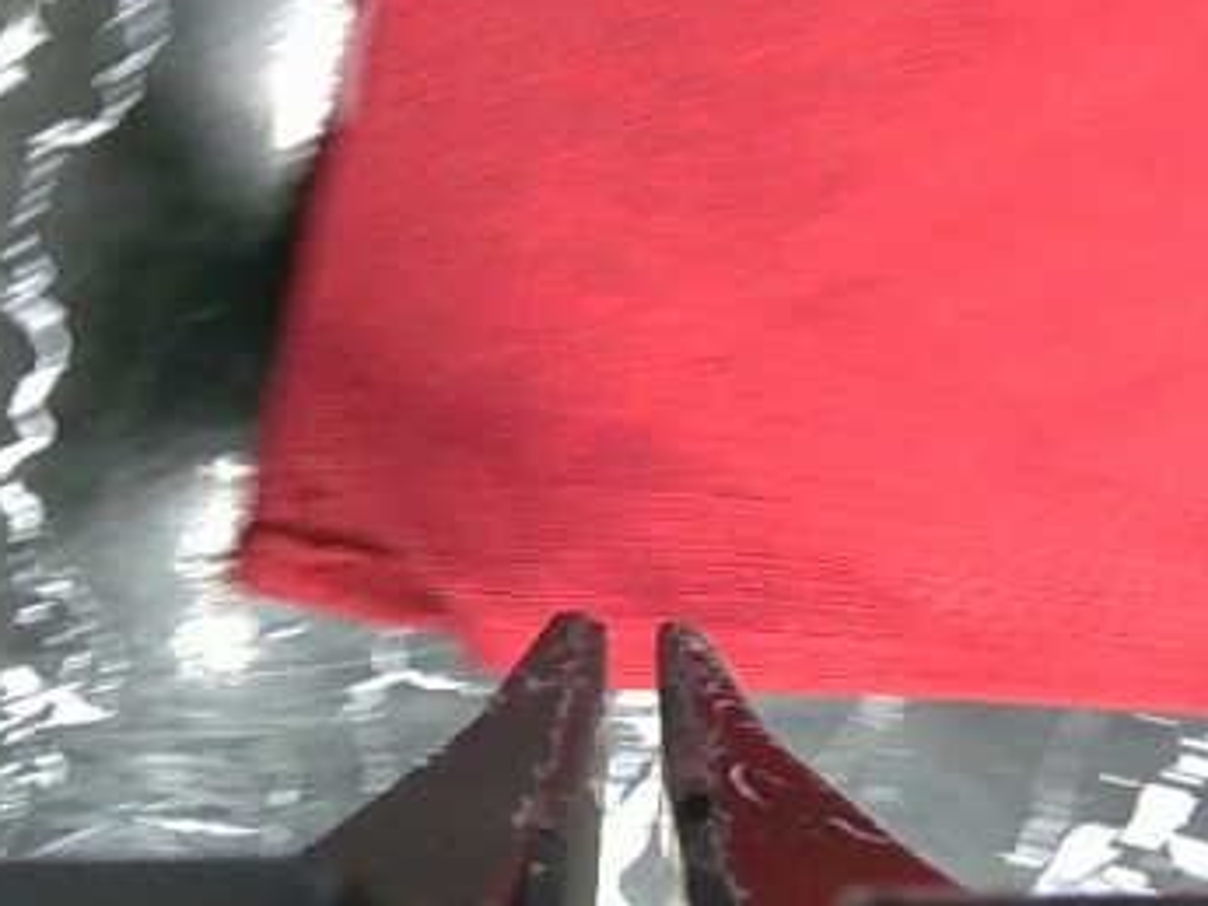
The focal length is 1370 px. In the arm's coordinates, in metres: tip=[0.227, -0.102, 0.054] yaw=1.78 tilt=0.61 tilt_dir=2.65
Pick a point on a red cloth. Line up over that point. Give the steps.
Red cloth: at (1052, 166)
Going straight down, the gripper lands at: (504, 491)
Error right in the picture ≈ 0.087 m
Error up in the picture ≈ 0.039 m
Picture right, in the arm's axes = (cos(yaw), sin(yaw)) = (cos(1.78), sin(1.78)) = (-0.208, 0.978)
Picture up, in the arm's axes = (-sin(yaw), cos(yaw)) = (-0.978, -0.208)
Move = error right × picture right + error up × picture up = 0.087 × (-0.208, 0.978) + 0.039 × (-0.978, -0.208) = (-0.056, 0.077) m
Goal = tip + move = (0.227, -0.102) + (-0.056, 0.077) = (0.171, -0.025) m
Length of the move = √((-0.056)² + 0.077²) = 0.095 m
Lined up to begin with (within 0.02 m)? 0.095 ≥ 0.02, so no
